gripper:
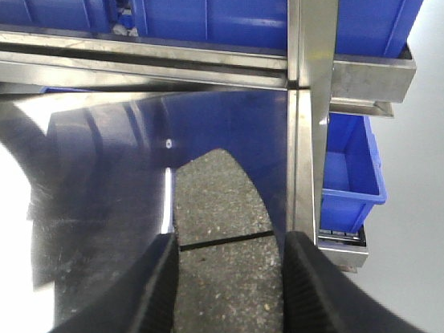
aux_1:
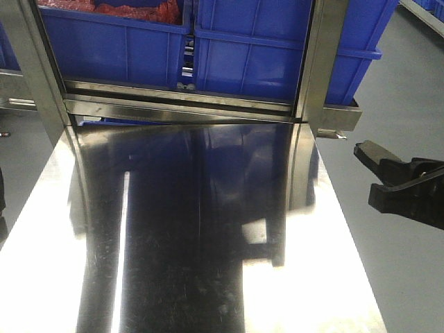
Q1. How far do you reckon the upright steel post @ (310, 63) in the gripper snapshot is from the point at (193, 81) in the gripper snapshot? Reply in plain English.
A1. Measured point to point, the upright steel post @ (310, 63) in the gripper snapshot and the point at (193, 81) in the gripper snapshot are 183mm apart.

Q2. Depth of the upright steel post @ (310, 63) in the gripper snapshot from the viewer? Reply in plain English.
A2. The range from the camera to the upright steel post @ (310, 63) in the gripper snapshot is 550mm.

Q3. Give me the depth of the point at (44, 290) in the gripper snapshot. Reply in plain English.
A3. Measured from the camera, the point at (44, 290) in the gripper snapshot is 401mm away.

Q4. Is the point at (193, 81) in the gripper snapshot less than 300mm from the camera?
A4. No.

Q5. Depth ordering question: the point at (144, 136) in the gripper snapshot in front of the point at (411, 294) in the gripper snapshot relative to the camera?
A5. Yes.

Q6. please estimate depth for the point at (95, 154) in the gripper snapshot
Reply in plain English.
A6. The point at (95, 154) in the gripper snapshot appears at a camera distance of 536mm.

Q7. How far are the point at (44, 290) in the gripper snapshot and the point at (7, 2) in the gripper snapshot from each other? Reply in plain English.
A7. The 3D distance between the point at (44, 290) in the gripper snapshot and the point at (7, 2) in the gripper snapshot comes to 489mm.

